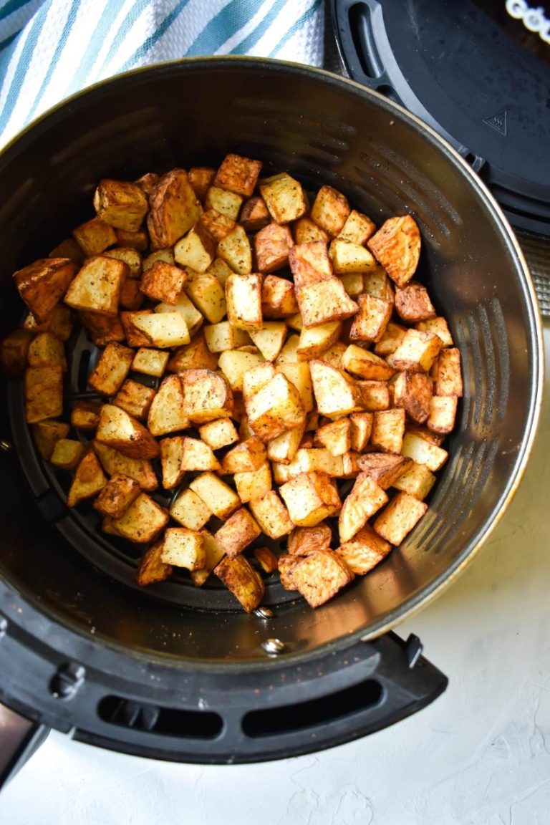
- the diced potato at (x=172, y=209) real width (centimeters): 2.1
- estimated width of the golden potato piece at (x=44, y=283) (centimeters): 2.4
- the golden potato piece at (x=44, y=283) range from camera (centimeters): 42.4
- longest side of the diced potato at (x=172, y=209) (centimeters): 3.3
